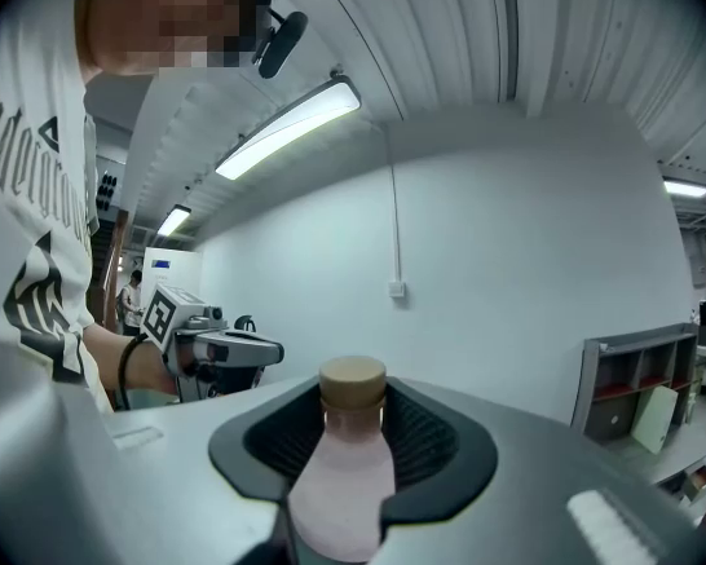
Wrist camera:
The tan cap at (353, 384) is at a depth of 0.08 m.
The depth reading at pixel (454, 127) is 1.03 m.
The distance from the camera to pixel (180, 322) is 0.20 m.
